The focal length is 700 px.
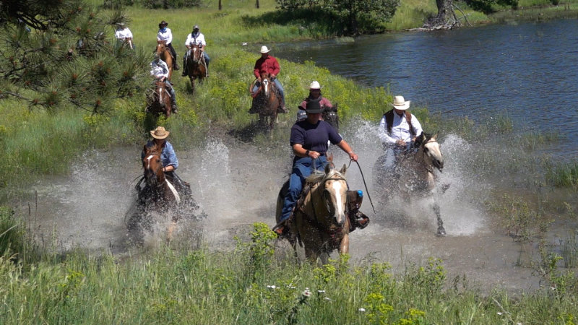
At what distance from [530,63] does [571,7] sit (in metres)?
30.2

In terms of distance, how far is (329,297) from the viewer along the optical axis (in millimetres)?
7133

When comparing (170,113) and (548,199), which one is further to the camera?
(170,113)

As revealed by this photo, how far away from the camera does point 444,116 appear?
934 inches

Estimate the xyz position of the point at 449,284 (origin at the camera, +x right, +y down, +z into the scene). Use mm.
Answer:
(2255, 1715, 9898)

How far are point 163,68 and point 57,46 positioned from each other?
11.3m

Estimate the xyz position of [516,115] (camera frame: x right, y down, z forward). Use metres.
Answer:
(7.61, -1.59, 23.55)

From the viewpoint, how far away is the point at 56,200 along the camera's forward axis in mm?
16031

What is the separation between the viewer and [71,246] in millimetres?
11602

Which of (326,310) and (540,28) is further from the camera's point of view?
(540,28)

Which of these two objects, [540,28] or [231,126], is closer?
[231,126]

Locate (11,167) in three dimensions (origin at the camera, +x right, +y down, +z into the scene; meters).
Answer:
(-6.83, 0.13, 17.27)

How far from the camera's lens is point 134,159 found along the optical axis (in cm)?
1934

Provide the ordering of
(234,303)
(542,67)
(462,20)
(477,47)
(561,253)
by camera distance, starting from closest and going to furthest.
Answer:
(234,303)
(561,253)
(542,67)
(477,47)
(462,20)

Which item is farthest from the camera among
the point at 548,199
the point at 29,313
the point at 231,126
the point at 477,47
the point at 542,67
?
the point at 477,47

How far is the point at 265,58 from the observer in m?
20.7

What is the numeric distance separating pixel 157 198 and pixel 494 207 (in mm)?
6879

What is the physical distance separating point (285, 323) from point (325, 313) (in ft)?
1.47

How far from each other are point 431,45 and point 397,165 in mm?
33778

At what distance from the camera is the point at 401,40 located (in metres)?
50.2

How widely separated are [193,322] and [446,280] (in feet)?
16.2

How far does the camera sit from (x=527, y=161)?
17516 millimetres

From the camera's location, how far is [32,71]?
366 inches
